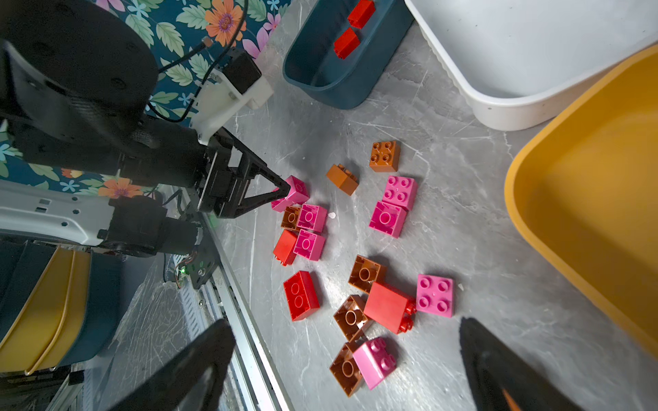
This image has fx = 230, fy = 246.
If the gripper pulled the red lego near (298,286) sideways toward itself, which way would the red lego near (298,286) slide, right or left, from the camera's view? right
Is the pink brick near (433,290) the wrong answer to 'which is more to the right in this image, the pink brick near (433,290) or the red lego near (298,286)?' no
Relative to the gripper in the camera image, which side does the pink brick near (433,290) occupy, left or right? right
